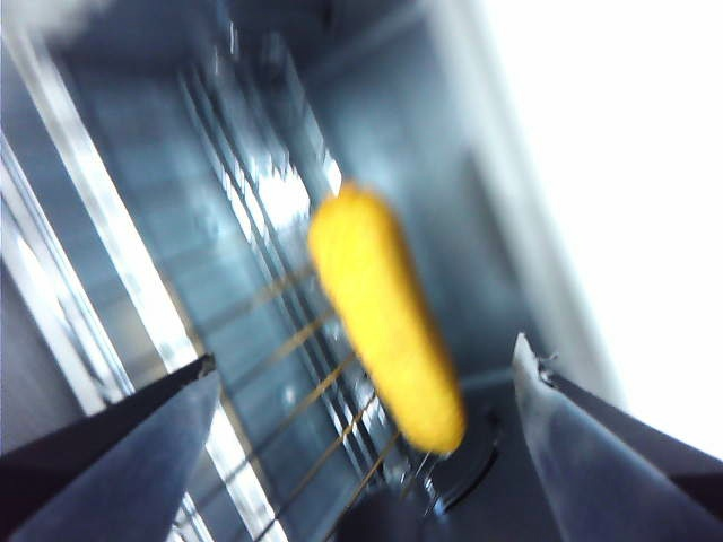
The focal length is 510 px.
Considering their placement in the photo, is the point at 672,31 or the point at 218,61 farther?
the point at 218,61

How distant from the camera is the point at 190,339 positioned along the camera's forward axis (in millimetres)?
241

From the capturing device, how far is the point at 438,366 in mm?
221

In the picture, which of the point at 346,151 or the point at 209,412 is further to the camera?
the point at 346,151

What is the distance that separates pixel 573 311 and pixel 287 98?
23.4cm

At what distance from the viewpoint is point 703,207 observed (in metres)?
0.142

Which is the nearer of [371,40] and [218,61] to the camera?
[218,61]

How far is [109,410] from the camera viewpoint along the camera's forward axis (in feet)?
0.248

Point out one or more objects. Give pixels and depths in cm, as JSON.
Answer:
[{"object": "corn", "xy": [384, 316], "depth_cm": 21.3}]

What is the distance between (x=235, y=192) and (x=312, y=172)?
5.8cm

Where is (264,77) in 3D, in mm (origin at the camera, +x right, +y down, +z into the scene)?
(-63, -114, 304)

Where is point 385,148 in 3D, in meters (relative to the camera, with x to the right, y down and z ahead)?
(0.010, -0.077, 0.325)

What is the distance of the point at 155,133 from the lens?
0.249m

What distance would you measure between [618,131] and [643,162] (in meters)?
0.011

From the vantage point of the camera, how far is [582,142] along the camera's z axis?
14.0cm

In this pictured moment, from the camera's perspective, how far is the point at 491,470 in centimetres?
8.2

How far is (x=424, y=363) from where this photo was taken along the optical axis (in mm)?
219

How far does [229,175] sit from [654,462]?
0.855 ft
